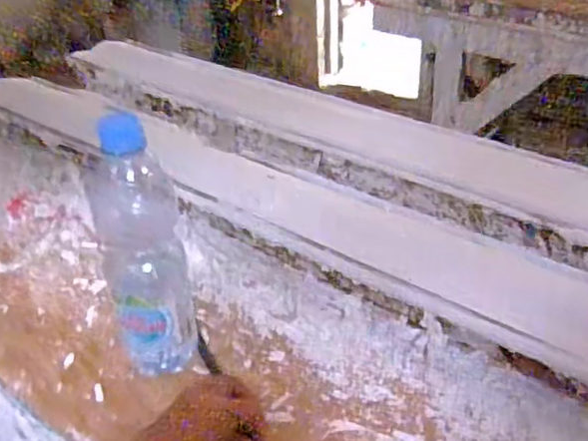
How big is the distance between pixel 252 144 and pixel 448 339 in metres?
0.447

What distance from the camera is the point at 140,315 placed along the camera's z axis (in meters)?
0.513

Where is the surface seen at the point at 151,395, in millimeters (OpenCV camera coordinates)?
(-123, 150, 532)

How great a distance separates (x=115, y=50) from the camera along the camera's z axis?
1.152 metres

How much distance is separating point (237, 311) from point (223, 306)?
0.057ft

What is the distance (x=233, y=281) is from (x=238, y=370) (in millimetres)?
125

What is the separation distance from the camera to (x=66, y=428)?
1.713 feet

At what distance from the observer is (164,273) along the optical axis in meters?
0.516

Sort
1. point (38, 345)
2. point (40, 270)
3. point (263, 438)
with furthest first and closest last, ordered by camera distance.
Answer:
point (40, 270), point (38, 345), point (263, 438)

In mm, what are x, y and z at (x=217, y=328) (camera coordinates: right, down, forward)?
(-76, 107, 611)

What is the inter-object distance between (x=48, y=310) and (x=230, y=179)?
0.851ft

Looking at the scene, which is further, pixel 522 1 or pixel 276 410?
pixel 522 1

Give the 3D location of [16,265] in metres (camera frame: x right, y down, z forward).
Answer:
(-0.314, 0.051, 0.701)

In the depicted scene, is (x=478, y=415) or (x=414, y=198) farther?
(x=414, y=198)

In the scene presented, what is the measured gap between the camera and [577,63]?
1512 mm

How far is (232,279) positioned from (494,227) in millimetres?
304

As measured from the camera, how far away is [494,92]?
1.646 metres

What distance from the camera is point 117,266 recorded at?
1.646ft

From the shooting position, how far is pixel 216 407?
50.4 cm

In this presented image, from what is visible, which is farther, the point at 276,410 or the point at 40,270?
the point at 40,270

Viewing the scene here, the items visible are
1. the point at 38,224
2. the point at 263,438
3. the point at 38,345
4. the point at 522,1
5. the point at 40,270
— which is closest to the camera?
the point at 263,438

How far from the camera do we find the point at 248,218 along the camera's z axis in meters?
0.706

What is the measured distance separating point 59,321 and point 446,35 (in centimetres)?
137.6
